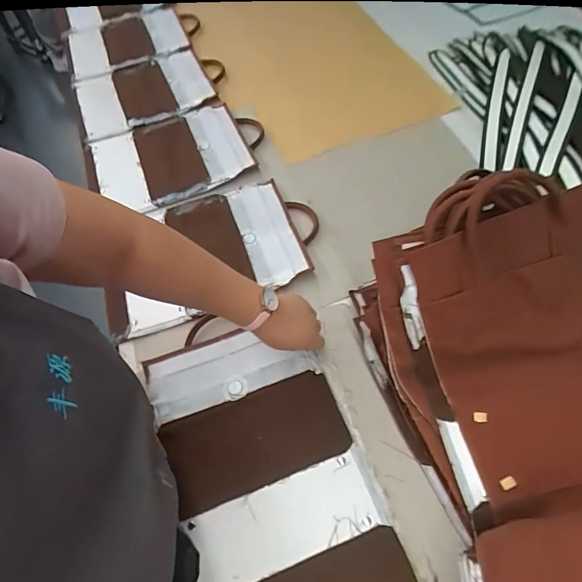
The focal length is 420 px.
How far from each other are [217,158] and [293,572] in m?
0.75

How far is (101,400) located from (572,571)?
1.362 ft

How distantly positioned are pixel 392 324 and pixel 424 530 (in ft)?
0.81

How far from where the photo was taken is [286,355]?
608mm

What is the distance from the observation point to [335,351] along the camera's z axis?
62.3 cm

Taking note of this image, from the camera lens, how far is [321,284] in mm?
695

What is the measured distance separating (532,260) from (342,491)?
1.171 feet

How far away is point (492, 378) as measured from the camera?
0.51m

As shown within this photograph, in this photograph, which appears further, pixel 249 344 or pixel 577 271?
pixel 249 344

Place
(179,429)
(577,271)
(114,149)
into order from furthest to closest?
1. (114,149)
2. (179,429)
3. (577,271)

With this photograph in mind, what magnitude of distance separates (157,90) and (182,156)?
228 millimetres

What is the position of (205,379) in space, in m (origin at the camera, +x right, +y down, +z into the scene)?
(-0.124, 0.128, 0.604)

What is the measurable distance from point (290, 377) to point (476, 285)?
28.0 centimetres

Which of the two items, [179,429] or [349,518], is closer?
[349,518]

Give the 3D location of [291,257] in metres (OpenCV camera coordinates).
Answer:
(0.000, -0.055, 0.694)

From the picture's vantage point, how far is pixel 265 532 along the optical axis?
50.4cm

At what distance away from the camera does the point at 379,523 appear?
1.659ft

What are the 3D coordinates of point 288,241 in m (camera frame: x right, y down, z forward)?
(-0.004, -0.084, 0.714)

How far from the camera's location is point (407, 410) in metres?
0.52

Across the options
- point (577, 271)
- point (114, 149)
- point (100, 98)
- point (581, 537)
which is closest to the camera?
point (581, 537)

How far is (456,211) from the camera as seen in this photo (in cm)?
46.6

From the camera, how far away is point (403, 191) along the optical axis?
109.1 cm

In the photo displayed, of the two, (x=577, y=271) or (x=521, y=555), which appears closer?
(x=521, y=555)
